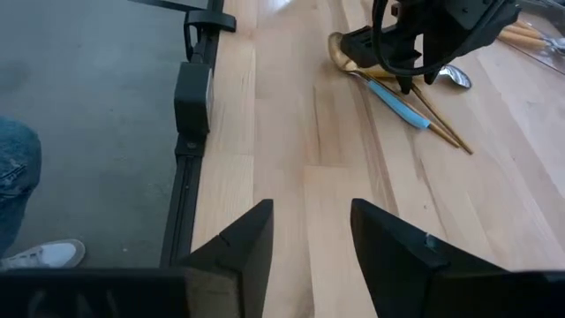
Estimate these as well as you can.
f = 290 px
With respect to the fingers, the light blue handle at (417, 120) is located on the right.
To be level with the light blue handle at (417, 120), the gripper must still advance 23.3 centimetres.
